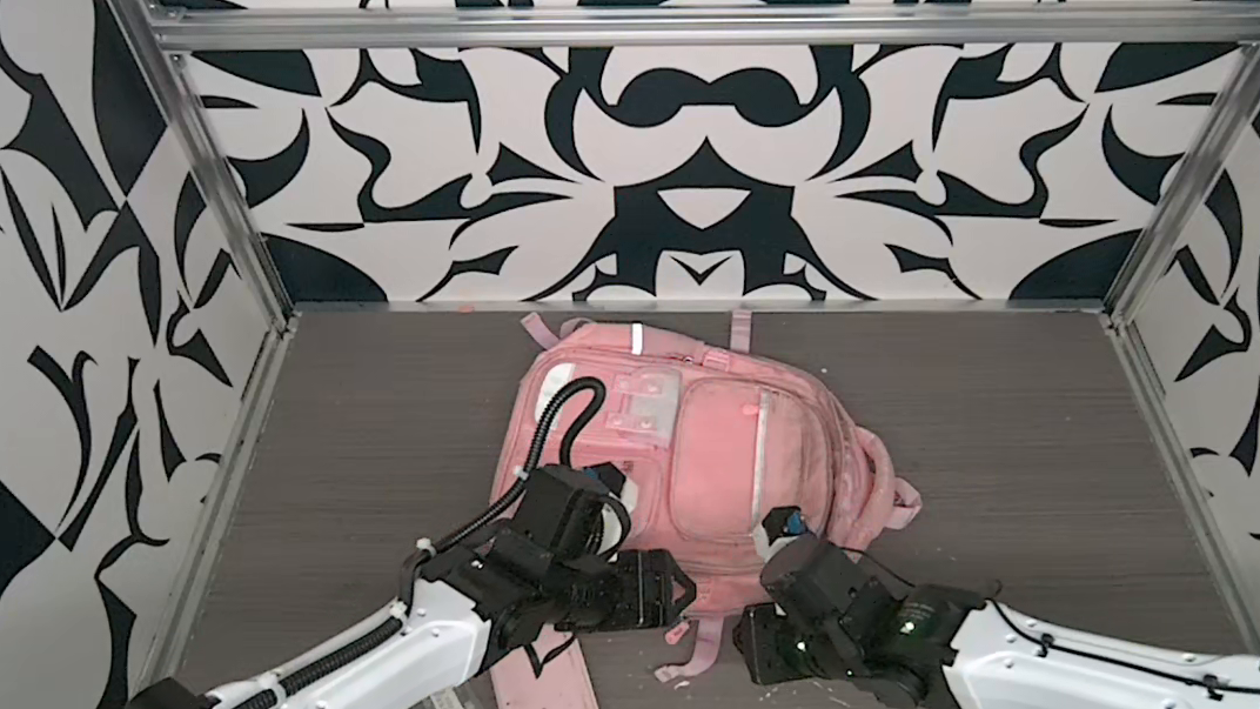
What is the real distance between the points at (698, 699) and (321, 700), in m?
0.488
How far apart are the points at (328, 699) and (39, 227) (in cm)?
59.0
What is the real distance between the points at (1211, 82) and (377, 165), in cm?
99.3
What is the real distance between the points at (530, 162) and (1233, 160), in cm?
84.8
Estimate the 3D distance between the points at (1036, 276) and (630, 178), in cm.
59.0
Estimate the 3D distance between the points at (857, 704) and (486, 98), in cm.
78.6
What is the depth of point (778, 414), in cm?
104.2
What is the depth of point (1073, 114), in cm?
106.8
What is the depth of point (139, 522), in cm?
96.7
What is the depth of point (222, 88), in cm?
103.3
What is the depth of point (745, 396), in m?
1.065
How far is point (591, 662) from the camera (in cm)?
91.0
